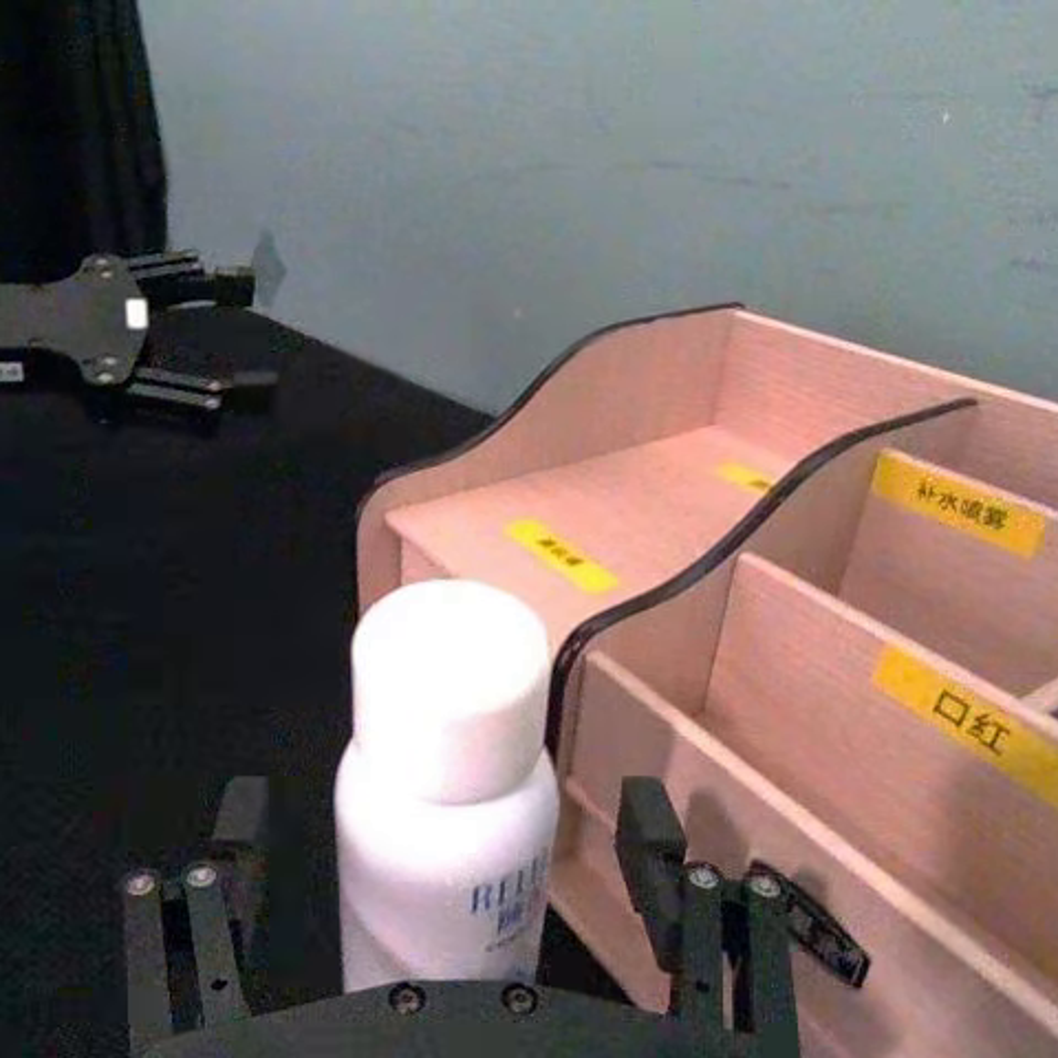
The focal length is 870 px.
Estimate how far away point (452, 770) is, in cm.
14.6
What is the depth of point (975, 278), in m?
0.358
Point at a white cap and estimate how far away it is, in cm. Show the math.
Pixel: (450, 660)
Opposite edges: (450, 580), (450, 803)
Span in pixels = 803 - 580 = 223 px
True span ≈ 4.0 cm
Depth = focal length × true span / span in pixels = 870 × 4.0 / 223 = 15.6 cm
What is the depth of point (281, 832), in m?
0.297
